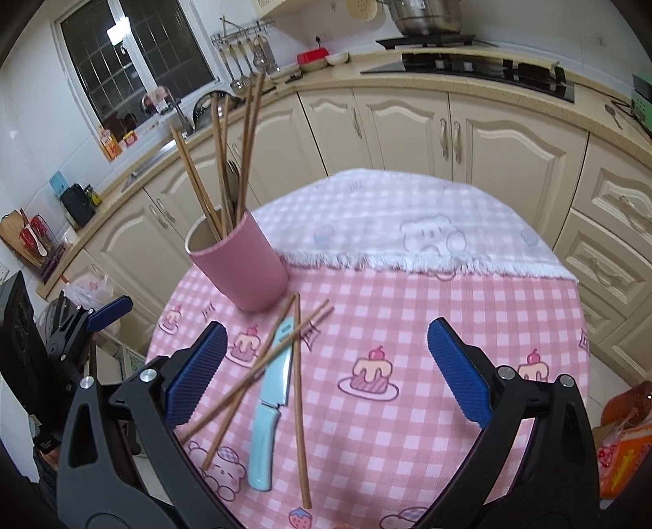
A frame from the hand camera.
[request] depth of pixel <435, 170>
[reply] The camera is separated from pixel <435, 170> by 79.2 cm.
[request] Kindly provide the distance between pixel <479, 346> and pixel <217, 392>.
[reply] Pixel <217, 392> lies at a distance from pixel <479, 346> of about 27.5 cm.
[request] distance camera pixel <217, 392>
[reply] In this image, the depth of pixel <217, 392> is roughly 23.0 cm.
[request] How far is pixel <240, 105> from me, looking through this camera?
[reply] The z-distance from the camera to pixel <240, 105> is 105.2 cm.
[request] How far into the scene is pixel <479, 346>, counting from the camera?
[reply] Pixel <479, 346> appears at a camera distance of 18.8 cm.
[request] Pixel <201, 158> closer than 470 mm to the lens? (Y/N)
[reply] N.
